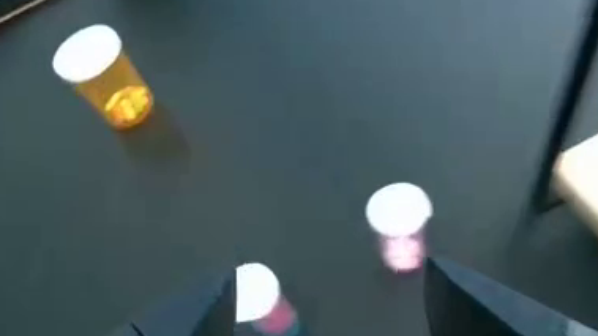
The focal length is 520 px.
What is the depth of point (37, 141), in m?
0.422
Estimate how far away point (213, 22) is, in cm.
44.4
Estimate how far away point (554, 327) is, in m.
0.073
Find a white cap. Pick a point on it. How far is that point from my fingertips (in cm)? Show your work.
Where the fingertips would meet: pixel (343, 287), depth ≈ 10.9 cm
White cap: pixel (399, 209), depth ≈ 24.9 cm
Ahead = object depth - fingertip depth = 24.9 - 10.9 = 14.0 cm
Right of the fingertips ≈ 4.1 cm
Down from the fingertips ≈ -1.4 cm
Straight-line distance = √(ahead² + right² + down²) = √(14.0² + 4.1² + (-1.4)²) = 14.7 cm
